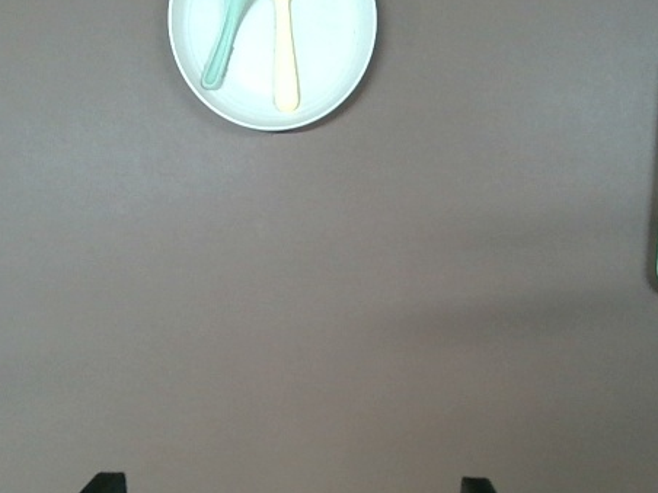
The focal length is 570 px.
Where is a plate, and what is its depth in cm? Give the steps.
Pixel: (334, 9)
Opposite edges: (169, 35), (374, 35)
Span in pixels = 374 - 169 = 205 px
Actual span ≈ 19.9 cm
Depth = focal length · actual span / span in pixels = 570 · 19.9 / 205 = 55.3 cm
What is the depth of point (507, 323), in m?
0.609
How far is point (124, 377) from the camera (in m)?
0.631
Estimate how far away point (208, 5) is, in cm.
55.2
